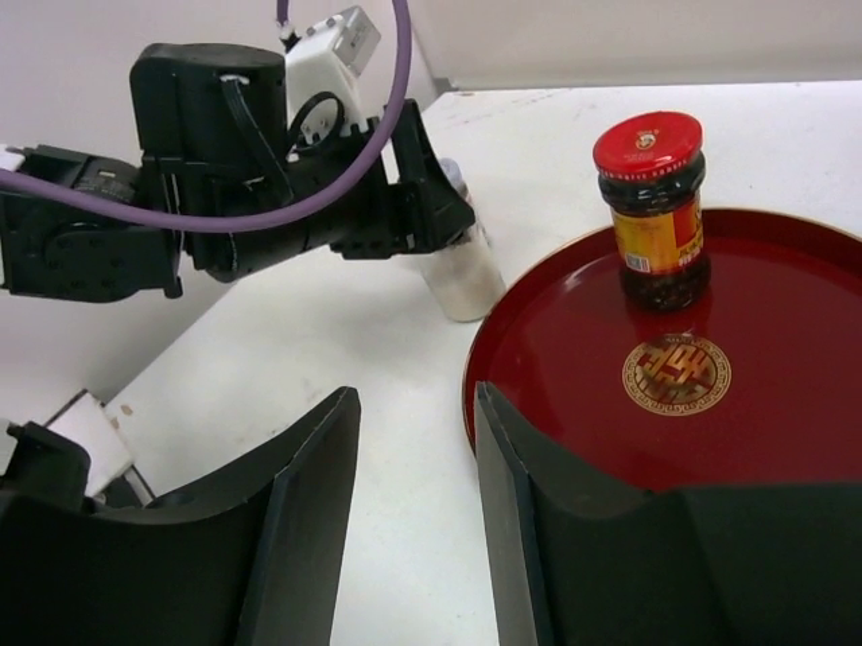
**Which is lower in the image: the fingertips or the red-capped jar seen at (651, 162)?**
the fingertips

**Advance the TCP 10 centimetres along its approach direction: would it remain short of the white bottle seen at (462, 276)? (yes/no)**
yes

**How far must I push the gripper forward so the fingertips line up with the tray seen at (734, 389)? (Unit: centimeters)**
10.9

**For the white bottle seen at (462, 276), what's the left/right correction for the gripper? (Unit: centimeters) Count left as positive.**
-3.1

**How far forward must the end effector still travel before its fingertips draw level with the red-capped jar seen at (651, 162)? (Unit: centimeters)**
19.8

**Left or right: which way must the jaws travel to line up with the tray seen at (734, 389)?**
right

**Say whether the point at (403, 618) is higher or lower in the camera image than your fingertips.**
lower

